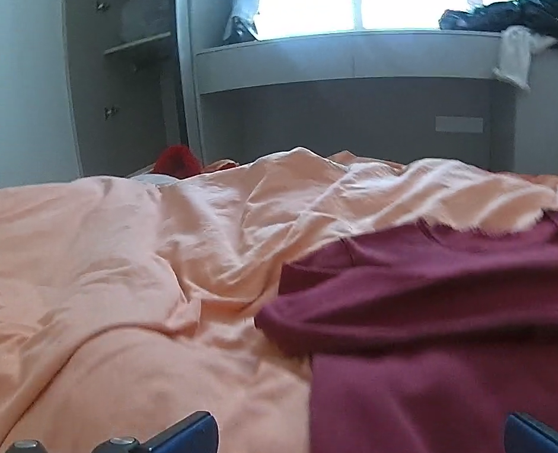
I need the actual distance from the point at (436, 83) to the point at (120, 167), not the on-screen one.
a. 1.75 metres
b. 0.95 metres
a. 1.75 metres

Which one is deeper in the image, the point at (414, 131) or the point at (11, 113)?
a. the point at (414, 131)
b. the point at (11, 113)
a. the point at (414, 131)

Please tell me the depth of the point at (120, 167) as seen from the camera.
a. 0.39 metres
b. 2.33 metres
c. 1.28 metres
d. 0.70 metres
b. 2.33 metres

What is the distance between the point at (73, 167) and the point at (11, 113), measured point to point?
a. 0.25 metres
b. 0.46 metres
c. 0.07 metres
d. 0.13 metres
b. 0.46 metres

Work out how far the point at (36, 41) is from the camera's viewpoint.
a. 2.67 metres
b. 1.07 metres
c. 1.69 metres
c. 1.69 metres

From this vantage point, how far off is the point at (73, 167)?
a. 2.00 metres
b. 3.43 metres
a. 2.00 metres

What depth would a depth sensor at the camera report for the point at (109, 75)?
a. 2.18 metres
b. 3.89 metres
a. 2.18 metres

